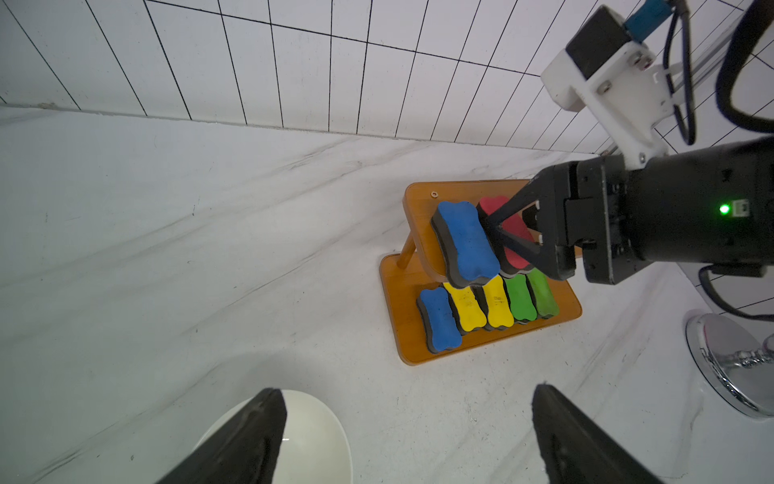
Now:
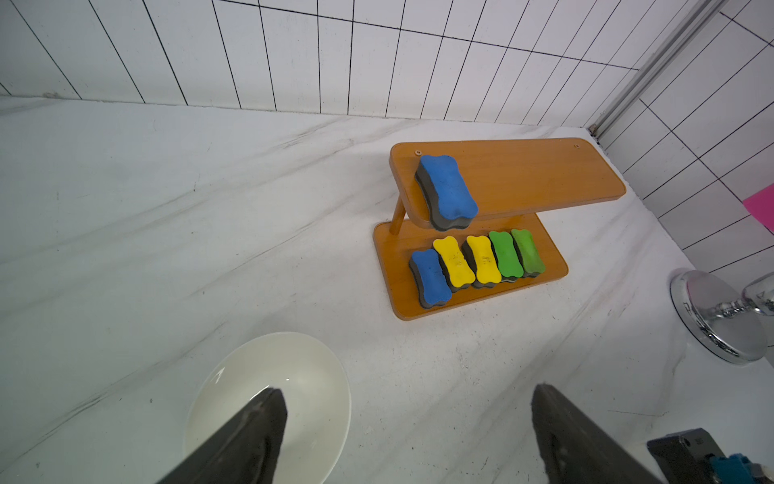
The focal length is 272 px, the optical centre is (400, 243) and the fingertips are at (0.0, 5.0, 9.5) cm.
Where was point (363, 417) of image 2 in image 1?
[363, 479]
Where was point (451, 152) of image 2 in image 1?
[469, 195]
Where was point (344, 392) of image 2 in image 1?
[344, 457]
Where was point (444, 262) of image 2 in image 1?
[454, 302]
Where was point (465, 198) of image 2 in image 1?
[486, 254]
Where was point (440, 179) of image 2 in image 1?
[459, 231]
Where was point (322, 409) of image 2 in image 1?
[320, 472]
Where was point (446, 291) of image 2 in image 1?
[455, 335]
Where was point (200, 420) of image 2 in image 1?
out of view
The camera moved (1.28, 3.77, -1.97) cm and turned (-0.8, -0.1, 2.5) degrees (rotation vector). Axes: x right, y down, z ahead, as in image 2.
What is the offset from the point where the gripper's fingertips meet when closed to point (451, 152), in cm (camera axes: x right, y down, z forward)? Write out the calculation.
Match in image 1: (469, 195)
Lens distortion: small, but non-square pixels can throw off triangulation
Estimated depth ≈ 29.0 cm
Right of the camera ≈ 5.5 cm
Down from the camera ≈ -9.0 cm
From the fingertips = (right, down, depth) − fingertips = (5.5, -9.0, 29.0) − (0.0, 5.0, 9.5) = (5.5, -14.0, 19.5) cm
Is that point where the fingertips would close? no
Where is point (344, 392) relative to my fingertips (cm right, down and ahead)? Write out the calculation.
Match in image 1: (344, 457)
Lens distortion: small
With the camera's turn undone = (344, 457) rotated by (0.8, 0.1, -2.5) degrees = (354, 453)
Disparity in y = 453 − 392 = 61 px
Pixels from centre = 453 − 243 = 210 px
Depth = (focal length × move down − pixels from centre × move ahead) / disparity = (272 × 3.77 − 210 × (-1.97)) / 61 = (1025.44 − (-413.7)) / 61 = 1439.14 / 61 = 23.6 cm
Right of the camera ≈ -4.9 cm
Down from the camera ≈ 12.2 cm
From the fingertips = (right, down, depth) − fingertips = (-4.9, 12.2, 23.6) − (0.0, 5.0, 9.5) = (-4.9, 7.2, 14.1) cm
Is that point where the fingertips would close? no
